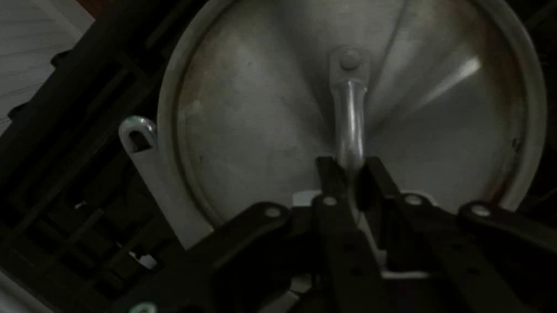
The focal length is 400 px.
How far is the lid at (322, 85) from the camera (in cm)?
18.7
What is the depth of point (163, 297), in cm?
8.7
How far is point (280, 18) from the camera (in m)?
0.188
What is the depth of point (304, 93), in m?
0.189
